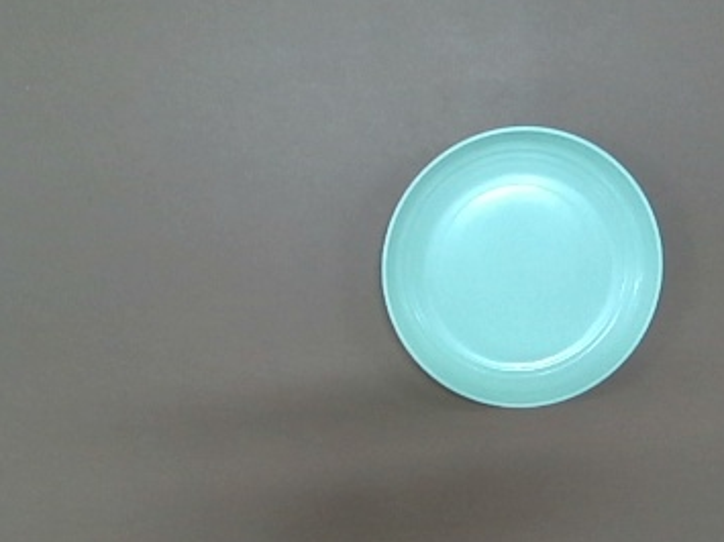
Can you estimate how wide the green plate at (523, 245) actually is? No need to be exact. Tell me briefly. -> The width across the green plate at (523, 245) works out to 0.20 metres.
